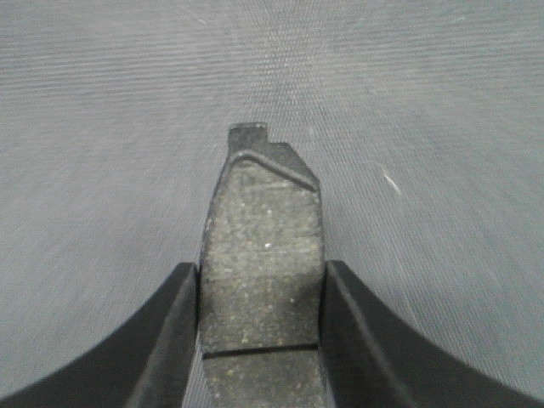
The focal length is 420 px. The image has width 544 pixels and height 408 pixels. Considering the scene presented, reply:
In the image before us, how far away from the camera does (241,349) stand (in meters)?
0.113

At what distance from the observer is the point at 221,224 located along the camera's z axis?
0.112 meters

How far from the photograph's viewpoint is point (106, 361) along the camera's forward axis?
2.75 inches

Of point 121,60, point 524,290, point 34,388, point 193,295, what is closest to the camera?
point 34,388

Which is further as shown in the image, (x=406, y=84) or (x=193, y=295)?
(x=406, y=84)

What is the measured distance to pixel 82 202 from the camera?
0.603 ft

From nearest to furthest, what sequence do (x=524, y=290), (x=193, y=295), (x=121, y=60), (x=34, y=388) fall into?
(x=34, y=388)
(x=193, y=295)
(x=524, y=290)
(x=121, y=60)

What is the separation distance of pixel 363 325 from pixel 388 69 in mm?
127

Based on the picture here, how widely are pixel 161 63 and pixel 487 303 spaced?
6.85 inches

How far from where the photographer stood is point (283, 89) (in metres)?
0.182

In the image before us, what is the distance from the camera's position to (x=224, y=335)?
11.3cm

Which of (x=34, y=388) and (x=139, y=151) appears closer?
(x=34, y=388)

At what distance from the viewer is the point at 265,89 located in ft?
0.598

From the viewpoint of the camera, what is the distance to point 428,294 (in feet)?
0.564

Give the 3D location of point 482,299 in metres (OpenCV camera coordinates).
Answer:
(0.090, 0.046, 0.171)

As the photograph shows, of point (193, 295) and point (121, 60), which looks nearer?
point (193, 295)

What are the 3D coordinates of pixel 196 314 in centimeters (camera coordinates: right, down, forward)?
(-1.7, 3.4, 11.0)

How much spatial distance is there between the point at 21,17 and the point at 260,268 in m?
0.163

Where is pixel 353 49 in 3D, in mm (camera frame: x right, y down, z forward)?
(40, -59, 183)

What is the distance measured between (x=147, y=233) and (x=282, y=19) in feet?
0.363

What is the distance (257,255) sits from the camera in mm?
111

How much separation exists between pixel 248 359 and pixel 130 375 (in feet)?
0.176

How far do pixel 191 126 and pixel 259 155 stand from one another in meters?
0.076
